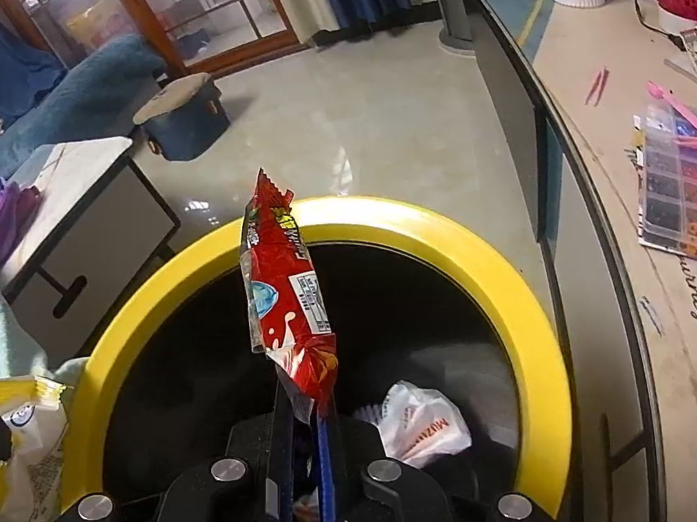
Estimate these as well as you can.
The range from the camera to the red wrapper is 121 mm.
The red wrapper is roughly 22 mm across.
